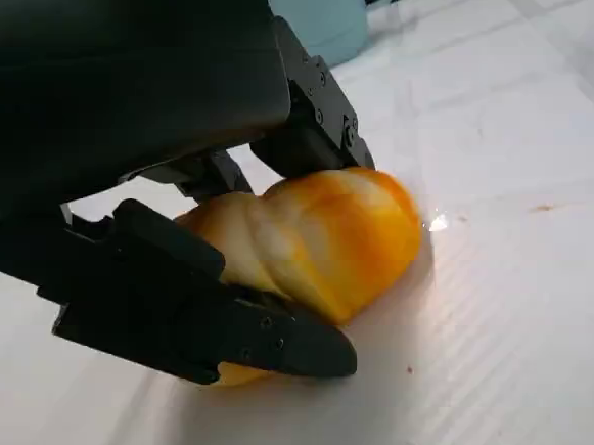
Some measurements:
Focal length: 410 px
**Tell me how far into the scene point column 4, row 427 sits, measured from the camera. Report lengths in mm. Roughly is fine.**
Measured from the camera, point column 4, row 427 is 183 mm away.

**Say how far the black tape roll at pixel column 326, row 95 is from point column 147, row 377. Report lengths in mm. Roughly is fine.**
I can't answer that: there isn't a black tape roll in the photo.

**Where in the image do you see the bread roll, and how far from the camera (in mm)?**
column 323, row 233, 123 mm

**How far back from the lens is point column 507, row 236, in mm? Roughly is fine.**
The image puts point column 507, row 236 at a depth of 137 mm.

